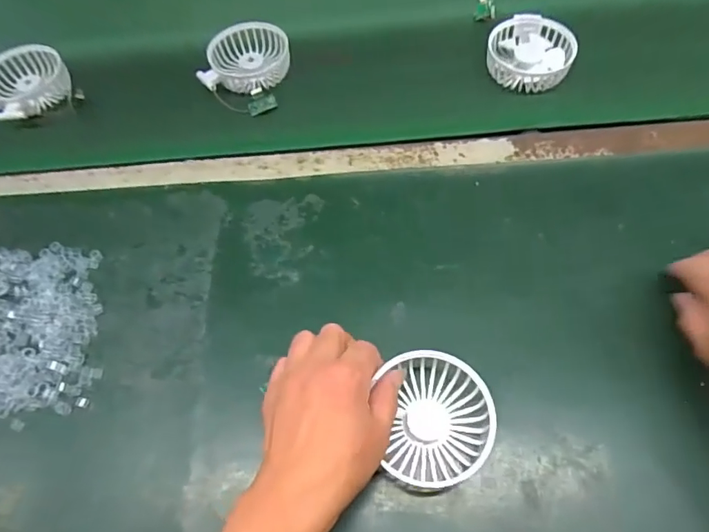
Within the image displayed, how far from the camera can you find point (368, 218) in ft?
1.50

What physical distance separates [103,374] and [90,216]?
15.8cm

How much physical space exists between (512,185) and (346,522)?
1.044 feet

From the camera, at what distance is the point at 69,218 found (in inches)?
18.31

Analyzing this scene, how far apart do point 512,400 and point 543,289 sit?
10.0cm

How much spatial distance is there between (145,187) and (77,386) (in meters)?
0.20

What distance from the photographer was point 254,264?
433 millimetres

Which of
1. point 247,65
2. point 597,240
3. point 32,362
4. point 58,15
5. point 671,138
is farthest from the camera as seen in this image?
point 58,15

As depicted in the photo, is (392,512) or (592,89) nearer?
(392,512)

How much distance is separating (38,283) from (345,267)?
0.869 ft

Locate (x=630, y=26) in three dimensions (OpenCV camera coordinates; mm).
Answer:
(482, -418, 859)

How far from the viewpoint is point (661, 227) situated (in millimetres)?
435

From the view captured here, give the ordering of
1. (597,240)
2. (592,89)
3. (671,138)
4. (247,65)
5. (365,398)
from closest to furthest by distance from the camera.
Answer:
(365,398), (597,240), (671,138), (247,65), (592,89)

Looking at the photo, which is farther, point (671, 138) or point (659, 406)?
point (671, 138)

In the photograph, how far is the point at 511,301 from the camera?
16.35 inches

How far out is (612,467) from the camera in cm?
34.8

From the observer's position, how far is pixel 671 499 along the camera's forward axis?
0.34m

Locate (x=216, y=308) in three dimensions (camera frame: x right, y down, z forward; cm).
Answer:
(-11.8, 3.6, 41.9)

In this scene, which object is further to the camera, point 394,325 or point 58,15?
point 58,15

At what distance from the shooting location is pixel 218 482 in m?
0.36

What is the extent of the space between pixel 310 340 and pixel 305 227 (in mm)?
136

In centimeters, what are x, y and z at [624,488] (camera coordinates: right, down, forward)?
(18.7, 15.5, 34.2)

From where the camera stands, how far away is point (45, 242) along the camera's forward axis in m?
0.45
